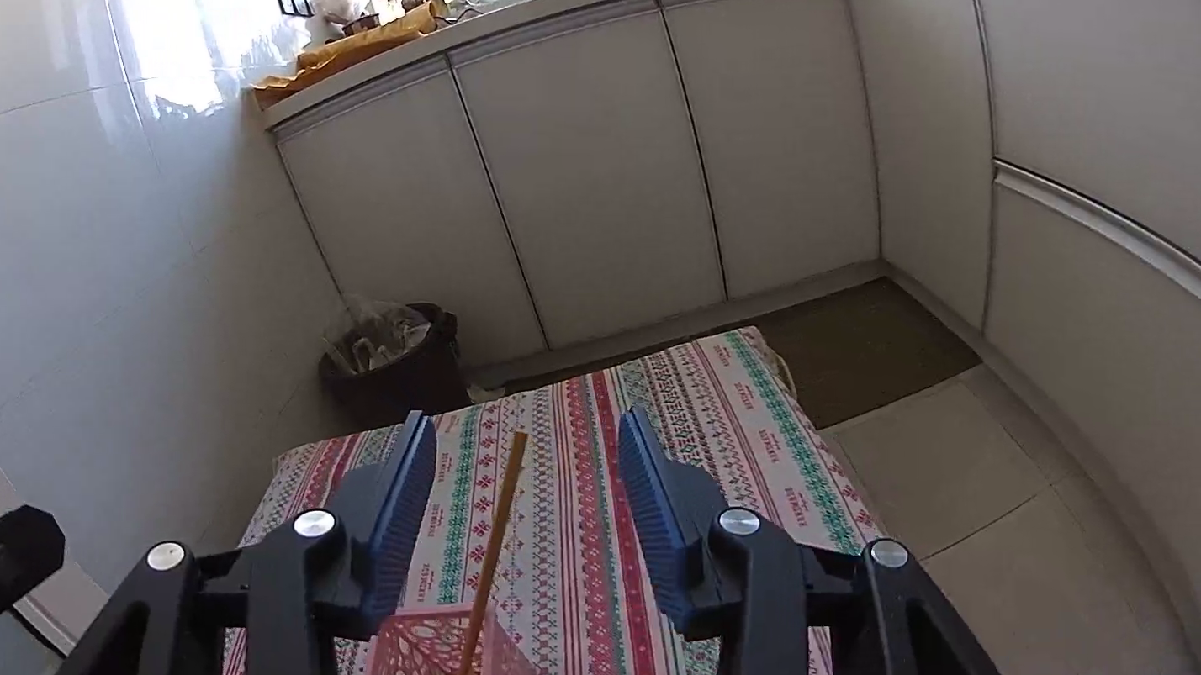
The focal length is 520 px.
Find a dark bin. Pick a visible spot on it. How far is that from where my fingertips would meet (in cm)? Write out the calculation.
Where the fingertips would meet: at (534, 439), depth ≈ 12.9 cm
Dark bin: at (423, 380), depth ≈ 87.3 cm
Forward = object depth - fingertip depth = 87.3 - 12.9 = 74.4 cm
Right of the fingertips ≈ -18.5 cm
Down from the fingertips ≈ 10.7 cm
Total distance = sqrt(forward^2 + right^2 + down^2) = sqrt(74.4^2 + (-18.5)^2 + 10.7^2) = 77.4 cm
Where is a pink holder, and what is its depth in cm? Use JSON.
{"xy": [419, 645], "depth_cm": 26.0}
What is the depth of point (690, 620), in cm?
6.3
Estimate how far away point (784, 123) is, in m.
0.884
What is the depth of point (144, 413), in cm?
49.9
